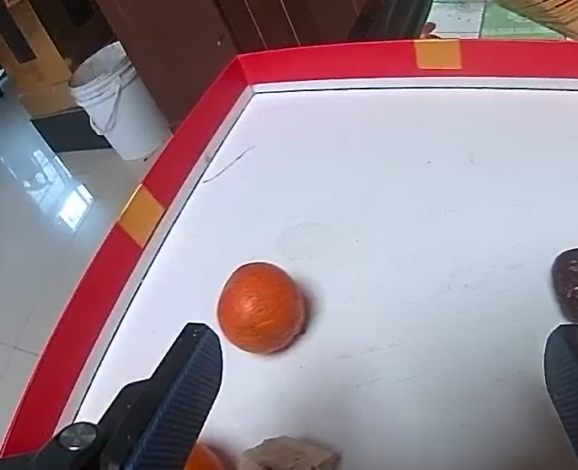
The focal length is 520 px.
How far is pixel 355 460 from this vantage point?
160mm

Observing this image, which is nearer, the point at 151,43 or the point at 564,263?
the point at 564,263

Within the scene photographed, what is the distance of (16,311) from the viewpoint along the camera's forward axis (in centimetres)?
160.3

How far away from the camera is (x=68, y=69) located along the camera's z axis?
182.4cm

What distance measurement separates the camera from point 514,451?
0.143m

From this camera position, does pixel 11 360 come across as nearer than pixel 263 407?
No

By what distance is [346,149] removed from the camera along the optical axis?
25.7 cm

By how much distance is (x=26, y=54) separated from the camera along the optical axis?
1.829 m

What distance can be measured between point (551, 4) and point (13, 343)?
171.1cm

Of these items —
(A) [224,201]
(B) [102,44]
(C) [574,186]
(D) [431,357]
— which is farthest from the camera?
(B) [102,44]

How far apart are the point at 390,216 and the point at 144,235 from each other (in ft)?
0.389

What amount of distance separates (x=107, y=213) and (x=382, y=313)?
1.683 meters

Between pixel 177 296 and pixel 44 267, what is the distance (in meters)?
1.684

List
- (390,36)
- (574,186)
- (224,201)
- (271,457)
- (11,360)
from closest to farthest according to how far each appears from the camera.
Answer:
(271,457) → (574,186) → (224,201) → (390,36) → (11,360)

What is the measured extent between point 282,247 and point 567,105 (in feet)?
0.513

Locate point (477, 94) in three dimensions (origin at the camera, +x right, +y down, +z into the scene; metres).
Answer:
(0.097, -0.074, 0.252)

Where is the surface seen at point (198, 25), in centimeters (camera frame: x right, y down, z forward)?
(-28.0, -59.3, 140.9)

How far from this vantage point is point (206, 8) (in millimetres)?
1351

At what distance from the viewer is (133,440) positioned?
8.0 cm

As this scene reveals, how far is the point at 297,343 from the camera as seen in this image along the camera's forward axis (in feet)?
0.645

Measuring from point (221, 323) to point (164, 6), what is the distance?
1.417 m

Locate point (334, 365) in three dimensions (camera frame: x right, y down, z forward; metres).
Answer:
(0.016, 0.048, 0.185)

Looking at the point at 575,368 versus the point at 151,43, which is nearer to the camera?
the point at 575,368
